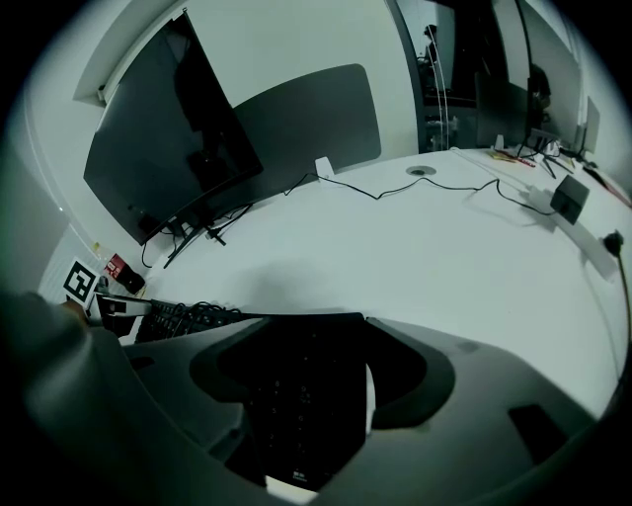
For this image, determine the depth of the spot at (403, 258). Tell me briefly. Approximately 154 millimeters.
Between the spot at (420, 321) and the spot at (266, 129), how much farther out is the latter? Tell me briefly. 185 millimeters farther.
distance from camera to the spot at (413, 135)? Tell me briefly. Approximately 459 millimeters.
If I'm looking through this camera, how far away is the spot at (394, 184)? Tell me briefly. About 265 millimeters.
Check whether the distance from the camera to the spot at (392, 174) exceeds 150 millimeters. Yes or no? Yes
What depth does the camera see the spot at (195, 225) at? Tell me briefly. 445 millimeters or so.
